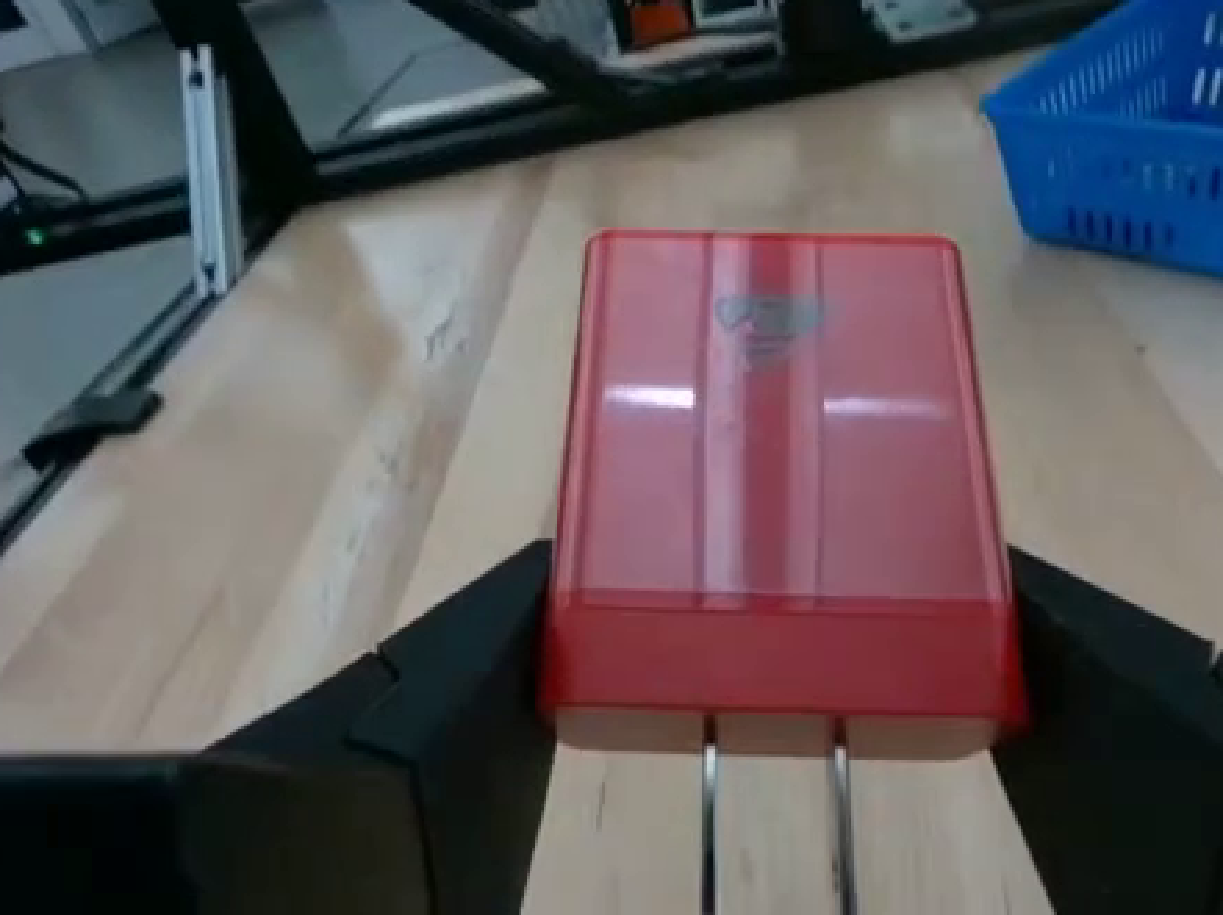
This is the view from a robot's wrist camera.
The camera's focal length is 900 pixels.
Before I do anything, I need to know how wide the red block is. 4.2 centimeters
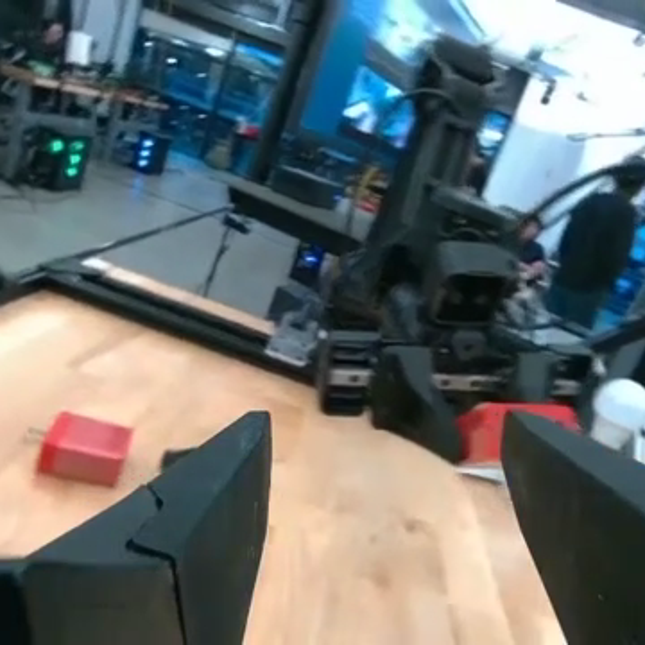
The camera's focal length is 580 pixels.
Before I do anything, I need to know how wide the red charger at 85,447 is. 5.6 centimeters
